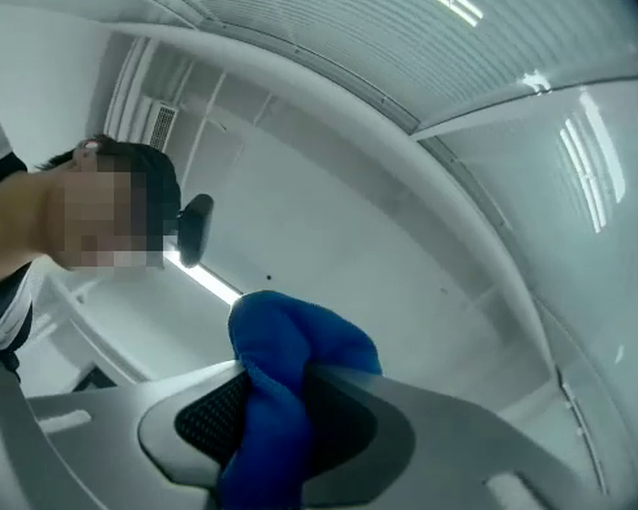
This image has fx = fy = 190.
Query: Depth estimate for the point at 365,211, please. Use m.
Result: 1.49
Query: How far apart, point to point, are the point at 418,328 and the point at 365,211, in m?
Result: 1.31
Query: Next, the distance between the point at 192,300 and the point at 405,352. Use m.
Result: 2.68
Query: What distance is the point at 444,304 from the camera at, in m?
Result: 1.71
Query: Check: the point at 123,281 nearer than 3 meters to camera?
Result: yep
